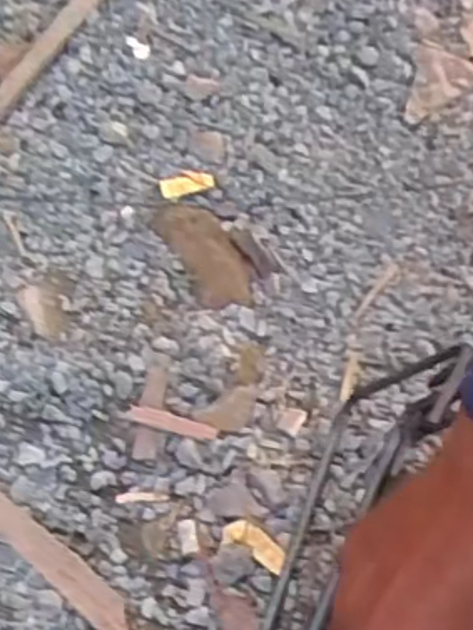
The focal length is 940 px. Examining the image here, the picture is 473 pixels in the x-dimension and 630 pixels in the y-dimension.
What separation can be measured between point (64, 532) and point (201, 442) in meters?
0.095

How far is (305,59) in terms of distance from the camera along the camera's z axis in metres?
0.715

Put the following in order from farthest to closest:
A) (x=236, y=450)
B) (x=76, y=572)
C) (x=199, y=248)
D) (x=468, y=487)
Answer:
(x=199, y=248) > (x=236, y=450) > (x=76, y=572) > (x=468, y=487)

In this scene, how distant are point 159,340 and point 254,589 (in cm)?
16.3

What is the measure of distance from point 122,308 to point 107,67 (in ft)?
0.660

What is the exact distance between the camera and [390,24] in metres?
0.741

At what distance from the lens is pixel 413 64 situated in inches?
28.28

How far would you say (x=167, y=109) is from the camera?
2.220 ft

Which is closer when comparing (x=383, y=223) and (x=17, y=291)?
(x=17, y=291)

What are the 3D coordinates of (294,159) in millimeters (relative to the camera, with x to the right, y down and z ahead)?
(40, -107, 665)

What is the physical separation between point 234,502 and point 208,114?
28.9cm

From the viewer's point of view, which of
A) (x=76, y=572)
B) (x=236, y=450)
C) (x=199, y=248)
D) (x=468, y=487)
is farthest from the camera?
(x=199, y=248)

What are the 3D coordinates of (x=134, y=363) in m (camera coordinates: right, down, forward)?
(-0.062, 0.030, 0.570)

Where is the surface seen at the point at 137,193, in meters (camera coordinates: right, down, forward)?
(-0.067, -0.082, 0.636)

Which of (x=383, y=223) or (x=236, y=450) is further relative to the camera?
(x=383, y=223)

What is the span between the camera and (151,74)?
68.8cm

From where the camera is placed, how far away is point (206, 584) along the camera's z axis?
50.8 centimetres

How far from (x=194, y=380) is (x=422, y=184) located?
22.6 centimetres

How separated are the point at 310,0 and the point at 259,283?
0.261 m

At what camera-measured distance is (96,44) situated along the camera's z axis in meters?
0.699

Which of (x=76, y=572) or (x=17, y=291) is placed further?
(x=17, y=291)

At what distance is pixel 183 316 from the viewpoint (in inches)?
23.22

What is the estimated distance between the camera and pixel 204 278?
1.974 ft
